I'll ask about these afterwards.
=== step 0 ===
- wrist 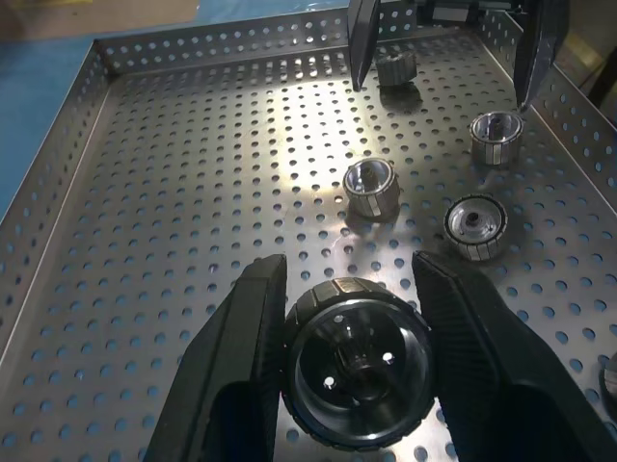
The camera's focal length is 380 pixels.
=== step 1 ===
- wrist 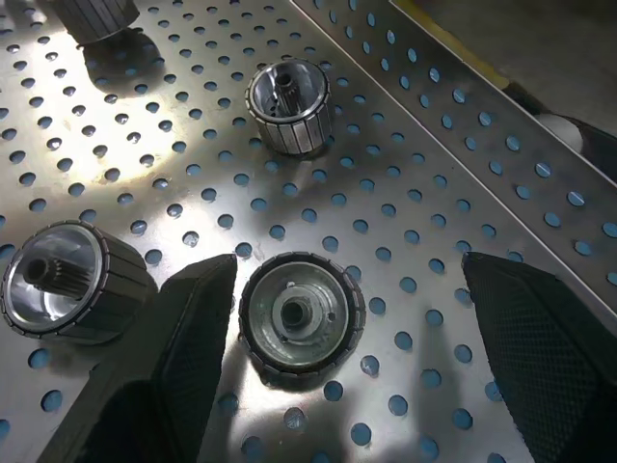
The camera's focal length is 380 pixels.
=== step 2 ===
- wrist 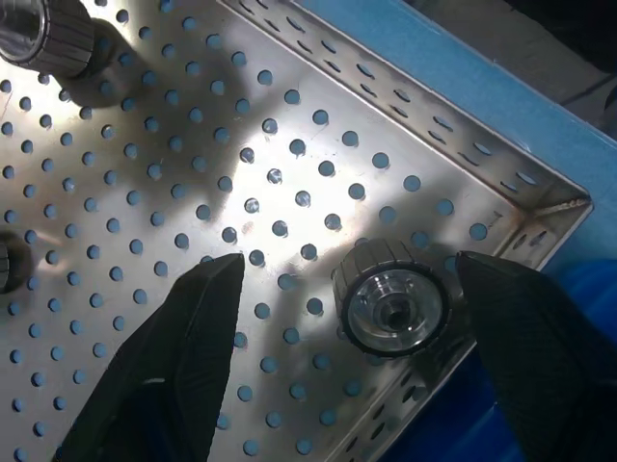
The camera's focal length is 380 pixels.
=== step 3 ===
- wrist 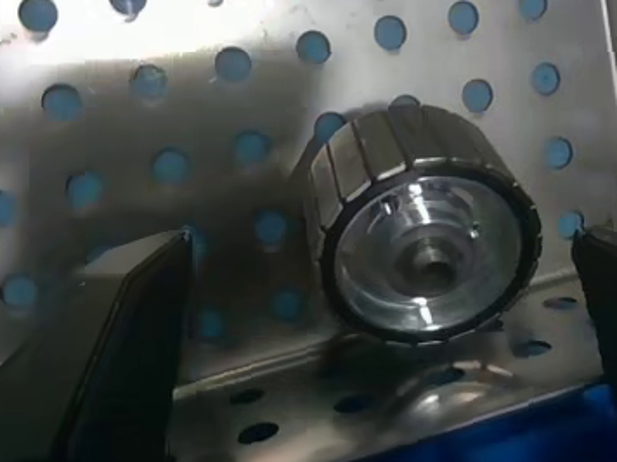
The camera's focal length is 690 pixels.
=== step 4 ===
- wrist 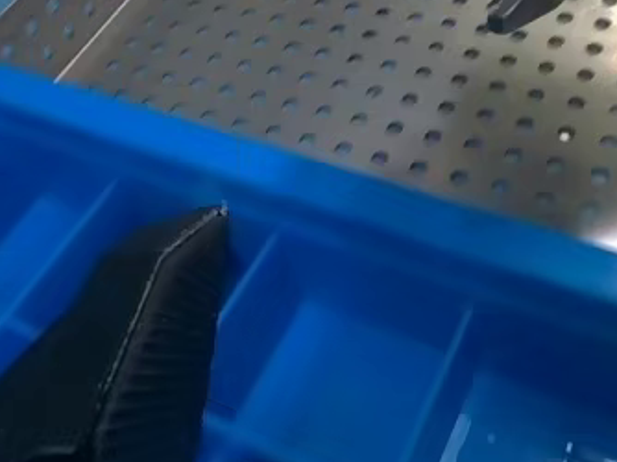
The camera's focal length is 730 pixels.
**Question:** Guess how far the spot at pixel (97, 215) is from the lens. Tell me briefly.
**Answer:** Around 8.6 inches.

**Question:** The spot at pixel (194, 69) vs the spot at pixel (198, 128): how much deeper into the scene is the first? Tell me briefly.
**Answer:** The spot at pixel (194, 69) sits 4.3 inches further back.

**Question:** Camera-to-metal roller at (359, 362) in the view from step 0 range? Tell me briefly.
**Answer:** It's 3.3 inches away.

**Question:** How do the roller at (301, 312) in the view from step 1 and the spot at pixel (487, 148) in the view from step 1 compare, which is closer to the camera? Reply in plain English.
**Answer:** The roller at (301, 312) in the view from step 1, it seems.

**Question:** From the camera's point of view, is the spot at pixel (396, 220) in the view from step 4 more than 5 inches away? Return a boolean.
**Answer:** true

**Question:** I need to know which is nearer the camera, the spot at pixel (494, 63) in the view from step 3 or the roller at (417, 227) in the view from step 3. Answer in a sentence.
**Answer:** The closer one is the roller at (417, 227) in the view from step 3.

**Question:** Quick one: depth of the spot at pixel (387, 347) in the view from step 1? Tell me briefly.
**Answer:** I'd say 5.0 inches.

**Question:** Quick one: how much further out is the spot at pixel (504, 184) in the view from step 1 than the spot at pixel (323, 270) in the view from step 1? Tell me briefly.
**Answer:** 1.6 inches, approximately.

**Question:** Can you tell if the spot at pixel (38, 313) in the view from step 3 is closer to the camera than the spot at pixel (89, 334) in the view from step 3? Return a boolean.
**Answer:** false

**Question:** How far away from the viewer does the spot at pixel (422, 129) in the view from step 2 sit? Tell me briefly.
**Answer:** 5.9 inches.

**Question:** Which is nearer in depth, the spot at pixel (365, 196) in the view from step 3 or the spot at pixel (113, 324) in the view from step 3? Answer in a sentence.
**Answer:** It's the spot at pixel (113, 324) in the view from step 3.

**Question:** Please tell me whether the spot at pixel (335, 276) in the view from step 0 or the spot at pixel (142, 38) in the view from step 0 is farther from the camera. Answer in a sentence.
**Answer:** The spot at pixel (142, 38) in the view from step 0 is further.

